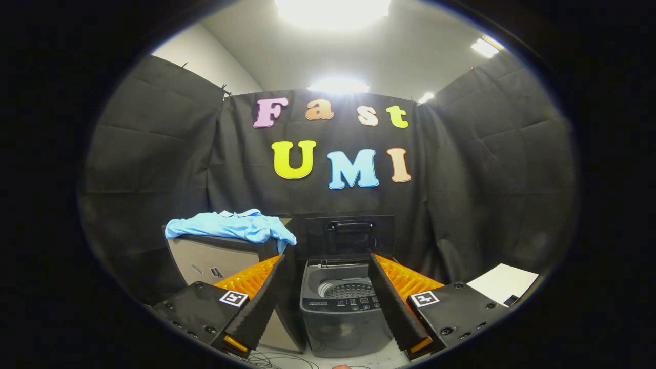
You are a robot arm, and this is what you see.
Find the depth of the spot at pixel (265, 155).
1104 mm
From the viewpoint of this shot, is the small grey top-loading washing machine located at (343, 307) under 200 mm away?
No
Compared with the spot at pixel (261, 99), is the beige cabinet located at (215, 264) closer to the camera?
Yes
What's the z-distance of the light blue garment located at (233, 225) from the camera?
364 mm
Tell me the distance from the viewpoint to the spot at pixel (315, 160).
1166 mm
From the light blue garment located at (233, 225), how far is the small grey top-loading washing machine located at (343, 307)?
393 mm
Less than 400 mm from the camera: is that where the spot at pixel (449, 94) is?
No
